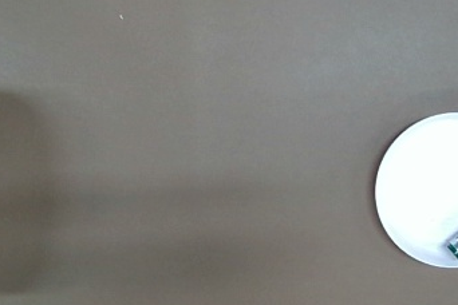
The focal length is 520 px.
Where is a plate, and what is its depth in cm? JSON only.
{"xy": [439, 169], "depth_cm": 61.8}
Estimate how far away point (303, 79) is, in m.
0.620
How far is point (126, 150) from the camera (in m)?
0.632
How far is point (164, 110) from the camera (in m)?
0.627
